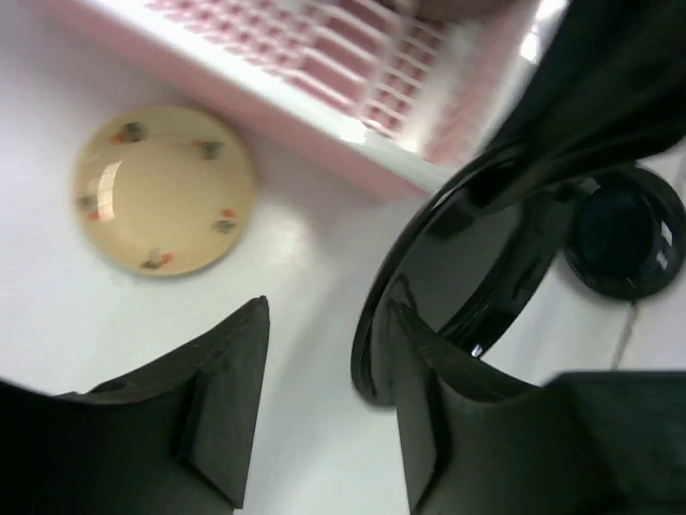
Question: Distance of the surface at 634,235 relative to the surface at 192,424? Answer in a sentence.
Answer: Measured in 3D, the distance from the surface at 192,424 to the surface at 634,235 is 0.494 m.

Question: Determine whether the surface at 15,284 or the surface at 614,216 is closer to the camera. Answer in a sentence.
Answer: Looking at the surface at 15,284 and the surface at 614,216, what sits nearer the lens is the surface at 15,284.

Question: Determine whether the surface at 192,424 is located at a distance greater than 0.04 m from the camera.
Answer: yep

